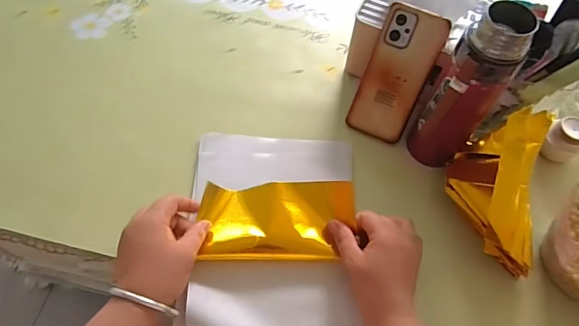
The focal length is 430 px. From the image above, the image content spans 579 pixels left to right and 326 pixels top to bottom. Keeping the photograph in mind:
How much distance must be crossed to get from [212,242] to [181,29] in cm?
35.7

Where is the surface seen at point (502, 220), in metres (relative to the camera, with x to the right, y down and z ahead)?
(0.226, 0.061, 0.453)

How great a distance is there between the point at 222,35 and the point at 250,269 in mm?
371

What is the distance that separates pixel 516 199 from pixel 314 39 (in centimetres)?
36.5

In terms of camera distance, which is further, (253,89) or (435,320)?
(253,89)

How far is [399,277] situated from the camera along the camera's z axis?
0.409m

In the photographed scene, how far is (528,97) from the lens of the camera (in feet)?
1.726

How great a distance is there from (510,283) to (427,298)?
97 mm

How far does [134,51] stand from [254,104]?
0.645 feet

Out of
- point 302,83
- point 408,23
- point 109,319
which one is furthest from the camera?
point 302,83

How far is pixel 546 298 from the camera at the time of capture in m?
0.469

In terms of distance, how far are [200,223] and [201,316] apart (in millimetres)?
95

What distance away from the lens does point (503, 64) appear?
40.4 cm

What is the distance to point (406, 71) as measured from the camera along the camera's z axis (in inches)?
20.69

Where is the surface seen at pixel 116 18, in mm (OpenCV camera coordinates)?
(-265, -222, 653)

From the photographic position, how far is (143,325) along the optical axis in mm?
377

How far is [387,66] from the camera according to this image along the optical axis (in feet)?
1.749

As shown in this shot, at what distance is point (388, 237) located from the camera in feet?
1.416

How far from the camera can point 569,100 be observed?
1.830 ft

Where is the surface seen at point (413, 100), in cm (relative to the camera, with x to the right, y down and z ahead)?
(15.6, -7.8, 53.5)

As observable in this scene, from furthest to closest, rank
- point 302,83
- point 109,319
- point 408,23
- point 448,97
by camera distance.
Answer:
point 302,83, point 408,23, point 448,97, point 109,319
